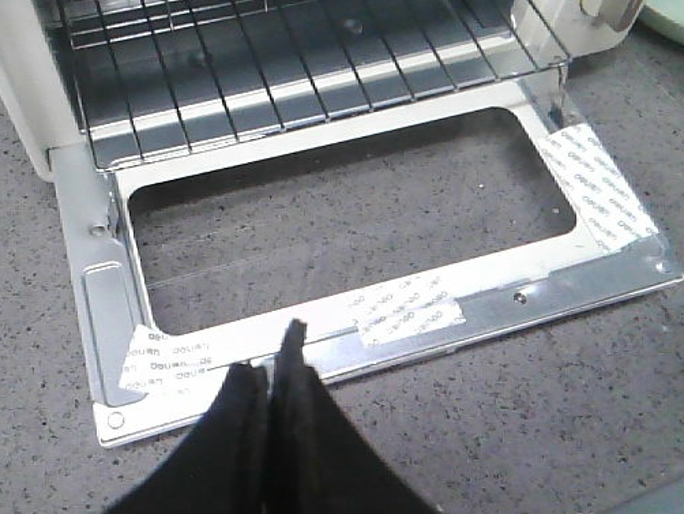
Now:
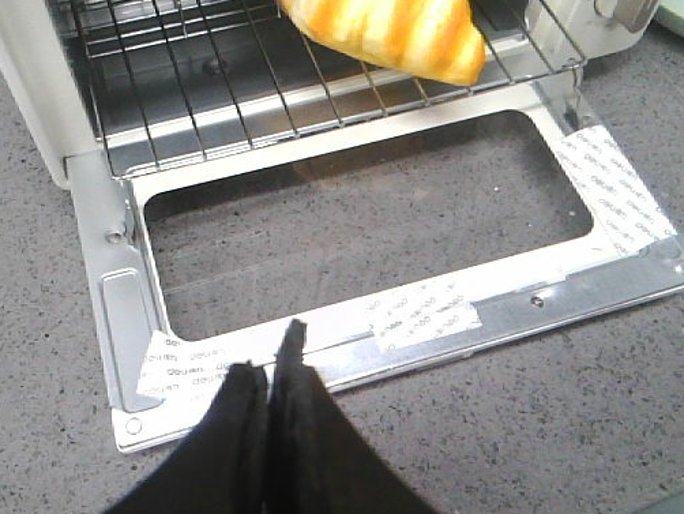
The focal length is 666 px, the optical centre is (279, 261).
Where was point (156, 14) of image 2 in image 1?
[141, 5]
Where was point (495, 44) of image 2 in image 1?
[481, 41]
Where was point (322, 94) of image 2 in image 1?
[308, 89]
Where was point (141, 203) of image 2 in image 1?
[125, 196]
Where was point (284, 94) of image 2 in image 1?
[270, 88]
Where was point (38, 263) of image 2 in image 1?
[20, 256]
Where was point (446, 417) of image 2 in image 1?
[428, 413]
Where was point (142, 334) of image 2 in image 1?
[125, 328]
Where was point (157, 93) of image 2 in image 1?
[142, 85]
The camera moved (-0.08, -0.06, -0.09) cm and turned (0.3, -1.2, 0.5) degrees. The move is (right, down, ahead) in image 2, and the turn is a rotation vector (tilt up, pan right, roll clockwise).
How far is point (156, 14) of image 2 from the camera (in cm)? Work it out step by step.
Same point in image 1: (141, 5)
Lens distortion: small
Corrected for the turn = (141, 5) rotated by (-0.3, 1.2, -0.5) degrees = (154, 11)
Shift in y = 11 - 14 = -3 px, too small to triangulate
Estimated depth: about 42.0 cm
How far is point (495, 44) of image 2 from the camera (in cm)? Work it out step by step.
Same point in image 1: (481, 41)
Lens distortion: small
Corrected for the turn = (481, 41) rotated by (-0.3, 1.2, -0.5) degrees = (494, 42)
Shift in y = 42 - 44 = -2 px, too small to triangulate
Estimated depth: about 39.8 cm
